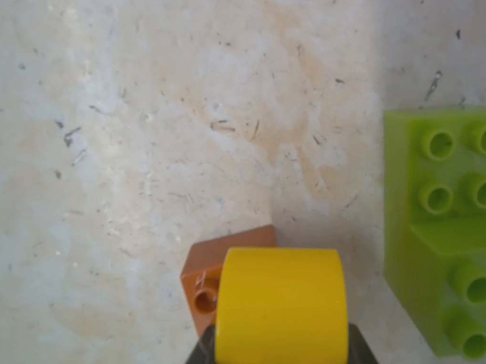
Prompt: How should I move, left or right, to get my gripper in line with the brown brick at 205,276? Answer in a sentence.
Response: With respect to the fingers, the brown brick at 205,276 is located on the left.

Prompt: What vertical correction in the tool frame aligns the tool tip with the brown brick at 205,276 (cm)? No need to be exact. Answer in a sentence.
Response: The gripper's vertical error to the brown brick at 205,276, expressed in its own frame, is 1cm up.

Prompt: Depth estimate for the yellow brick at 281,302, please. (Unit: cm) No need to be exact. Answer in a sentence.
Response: The image puts the yellow brick at 281,302 at a depth of 7cm.

